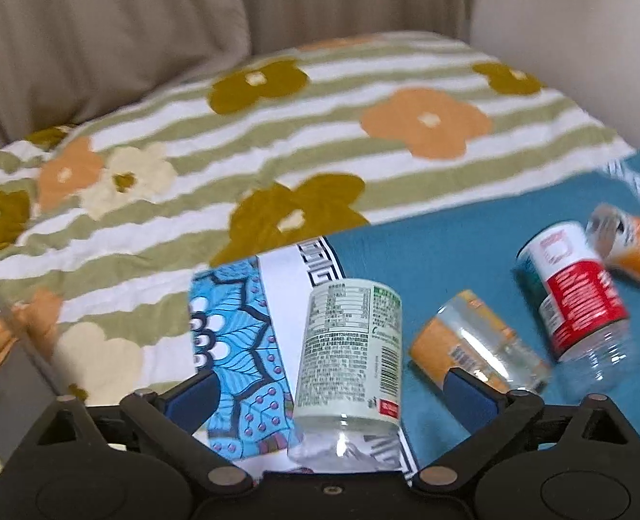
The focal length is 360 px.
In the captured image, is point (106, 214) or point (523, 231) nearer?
point (523, 231)

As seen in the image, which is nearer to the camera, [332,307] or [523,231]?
[332,307]

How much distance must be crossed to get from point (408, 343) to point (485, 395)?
5.60 inches

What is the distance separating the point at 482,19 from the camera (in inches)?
40.79

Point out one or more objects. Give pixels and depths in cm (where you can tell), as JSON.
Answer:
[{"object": "grey panel", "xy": [14, 391]}, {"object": "yellow-label cup", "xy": [475, 343], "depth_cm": 18.1}, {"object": "green-label cup", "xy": [350, 357], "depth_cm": 18.2}]

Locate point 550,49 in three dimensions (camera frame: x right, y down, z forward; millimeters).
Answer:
(726, -704, 831)

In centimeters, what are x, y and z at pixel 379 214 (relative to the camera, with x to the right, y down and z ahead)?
(9.5, -7.4, 56.9)

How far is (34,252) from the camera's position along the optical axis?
61.7cm

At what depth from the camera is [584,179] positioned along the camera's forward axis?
0.35 m

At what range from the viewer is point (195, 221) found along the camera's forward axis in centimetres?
60.9

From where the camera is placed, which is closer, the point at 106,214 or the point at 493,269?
the point at 493,269

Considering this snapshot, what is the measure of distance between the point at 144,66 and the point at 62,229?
645 millimetres

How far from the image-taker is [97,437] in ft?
0.21

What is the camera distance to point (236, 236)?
1.912 feet

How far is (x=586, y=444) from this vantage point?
55 mm

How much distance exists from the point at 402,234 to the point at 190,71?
103.3cm

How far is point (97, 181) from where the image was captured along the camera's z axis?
734 millimetres

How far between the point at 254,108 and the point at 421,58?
513 mm
